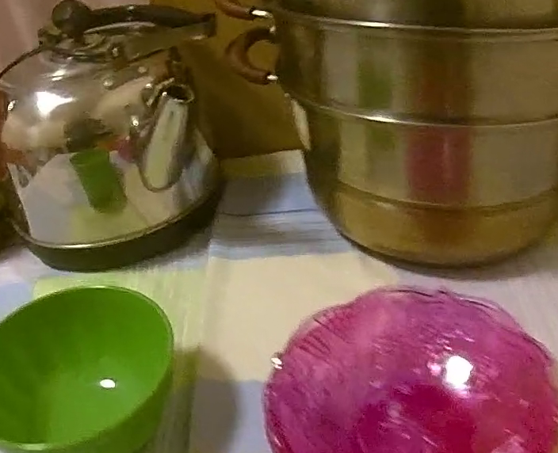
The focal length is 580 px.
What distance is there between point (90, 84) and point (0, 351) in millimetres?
250

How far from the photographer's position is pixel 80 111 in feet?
1.667

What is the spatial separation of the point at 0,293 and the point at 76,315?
0.610 feet

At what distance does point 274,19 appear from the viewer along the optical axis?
481 mm

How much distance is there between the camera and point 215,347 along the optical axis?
464mm

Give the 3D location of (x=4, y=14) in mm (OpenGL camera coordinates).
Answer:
(-697, 609, -1405)

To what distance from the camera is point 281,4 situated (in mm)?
463

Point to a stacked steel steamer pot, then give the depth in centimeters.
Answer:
(441, 104), 42.0 centimeters

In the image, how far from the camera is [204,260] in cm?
56.0

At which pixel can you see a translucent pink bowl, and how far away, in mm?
(417, 405), 378 mm

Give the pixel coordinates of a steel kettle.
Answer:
(108, 143)

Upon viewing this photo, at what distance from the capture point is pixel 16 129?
0.517 meters

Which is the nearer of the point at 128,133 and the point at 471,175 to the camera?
the point at 471,175

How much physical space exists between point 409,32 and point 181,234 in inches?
11.75

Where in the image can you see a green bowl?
[68, 373]

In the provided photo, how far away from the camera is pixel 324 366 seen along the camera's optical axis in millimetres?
392

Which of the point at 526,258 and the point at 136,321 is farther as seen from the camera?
the point at 526,258

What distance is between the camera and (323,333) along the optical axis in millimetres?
400

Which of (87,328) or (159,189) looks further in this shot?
(159,189)

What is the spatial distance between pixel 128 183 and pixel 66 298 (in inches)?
5.64

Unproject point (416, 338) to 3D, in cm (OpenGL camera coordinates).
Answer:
(9.7, -7.5, -40.2)
